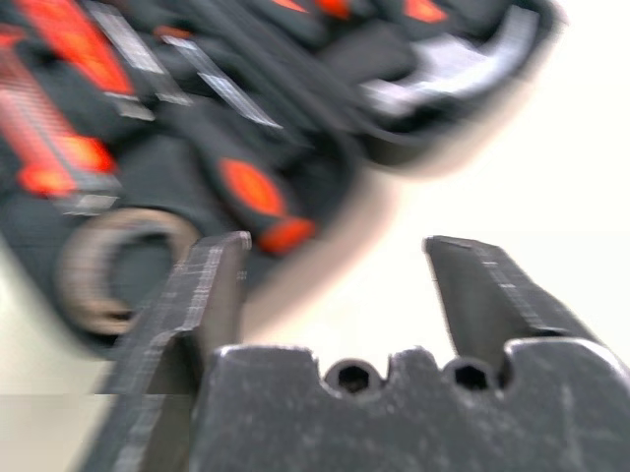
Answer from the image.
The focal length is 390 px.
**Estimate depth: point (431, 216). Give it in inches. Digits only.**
7.0

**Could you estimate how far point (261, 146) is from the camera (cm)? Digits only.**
17.8

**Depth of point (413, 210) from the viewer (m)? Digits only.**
0.179

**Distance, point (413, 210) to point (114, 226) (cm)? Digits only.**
12.9

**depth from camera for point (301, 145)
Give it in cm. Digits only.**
17.7

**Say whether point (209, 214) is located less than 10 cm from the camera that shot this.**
No.

